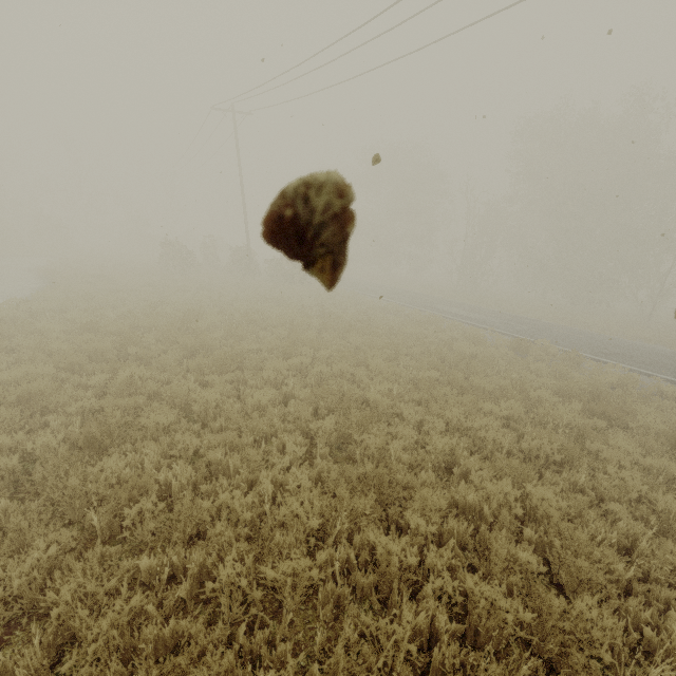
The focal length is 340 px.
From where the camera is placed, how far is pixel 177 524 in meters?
3.62

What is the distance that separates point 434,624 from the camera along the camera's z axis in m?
3.20

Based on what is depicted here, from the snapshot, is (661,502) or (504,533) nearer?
(504,533)

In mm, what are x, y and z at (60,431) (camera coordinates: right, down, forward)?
(-4470, 1507, 5449)

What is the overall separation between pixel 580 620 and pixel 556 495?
7.60ft

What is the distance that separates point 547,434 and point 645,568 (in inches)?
116

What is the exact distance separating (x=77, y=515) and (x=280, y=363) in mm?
4932

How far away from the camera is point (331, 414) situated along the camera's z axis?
673cm

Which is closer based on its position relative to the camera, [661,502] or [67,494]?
[67,494]

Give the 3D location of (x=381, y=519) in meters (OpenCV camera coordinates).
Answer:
(0.59, 2.45, 4.57)

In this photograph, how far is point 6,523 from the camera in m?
3.53

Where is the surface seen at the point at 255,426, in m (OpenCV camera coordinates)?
(-1.49, 1.58, 6.07)

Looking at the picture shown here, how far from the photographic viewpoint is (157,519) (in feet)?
13.3

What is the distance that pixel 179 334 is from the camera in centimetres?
1027

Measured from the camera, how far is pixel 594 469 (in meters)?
6.01

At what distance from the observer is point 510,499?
466 centimetres

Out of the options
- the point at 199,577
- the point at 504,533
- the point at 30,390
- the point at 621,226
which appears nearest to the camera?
the point at 199,577

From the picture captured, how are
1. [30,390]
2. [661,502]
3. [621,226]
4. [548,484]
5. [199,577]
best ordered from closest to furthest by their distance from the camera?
[199,577], [661,502], [548,484], [30,390], [621,226]

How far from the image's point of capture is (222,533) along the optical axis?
3.83m

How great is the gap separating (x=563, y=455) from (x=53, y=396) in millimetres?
8994
